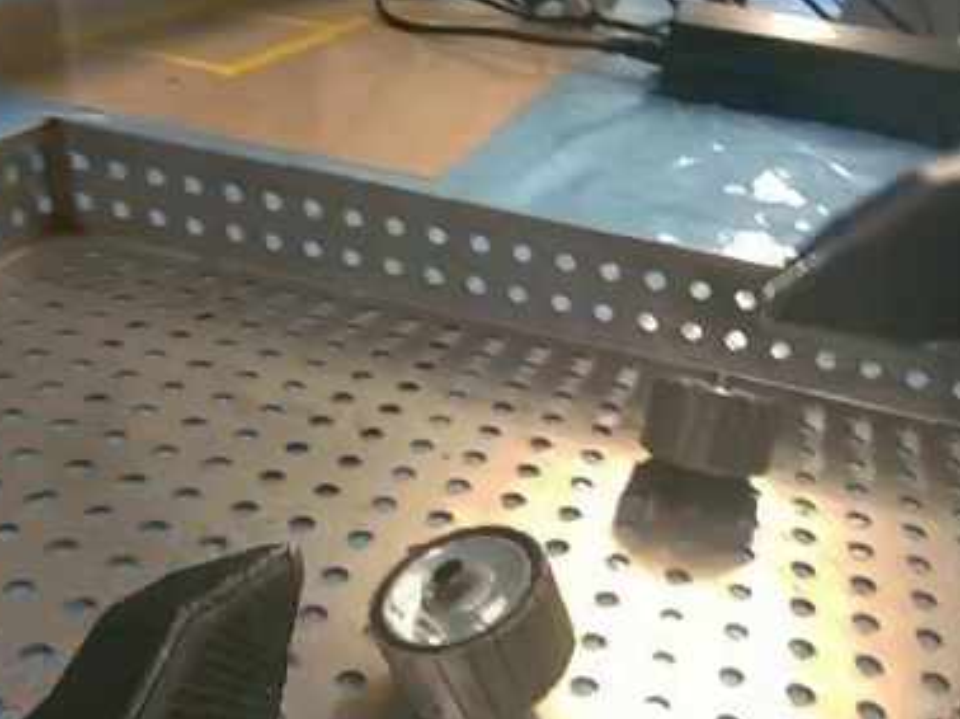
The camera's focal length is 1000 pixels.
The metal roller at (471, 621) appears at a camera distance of 181 mm.
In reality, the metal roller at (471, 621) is 34 mm wide.
